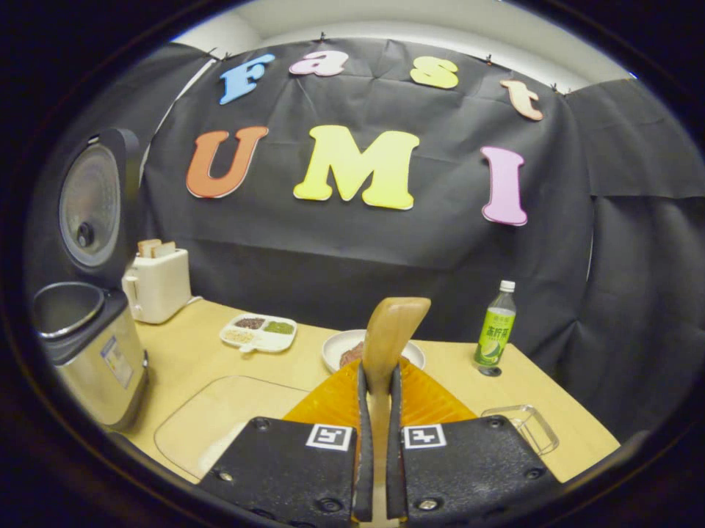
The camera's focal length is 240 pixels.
What is the distance between the camera and the spot at x=424, y=124? Give it in millimeters. Number only.
648

What depth does the camera see the spot at x=251, y=169 at? Give it in millimeters. Number only.
668

Report the depth difference of the spot at x=416, y=121 with respect to the wooden spoon at pixel x=393, y=329. Give it in millimeters. Number only.
534

Could you estimate how far the green bottle is from the camera? Give it in millimeters. Number only.
388

